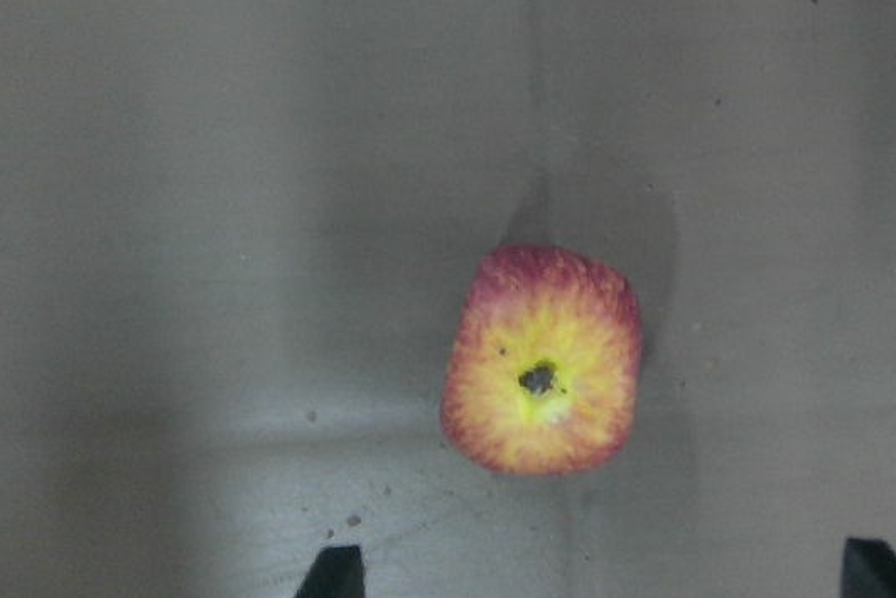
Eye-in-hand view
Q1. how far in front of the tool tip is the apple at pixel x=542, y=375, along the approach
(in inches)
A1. approx. 2 inches

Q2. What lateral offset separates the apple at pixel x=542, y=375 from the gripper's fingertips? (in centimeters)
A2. 1 centimeter to the left

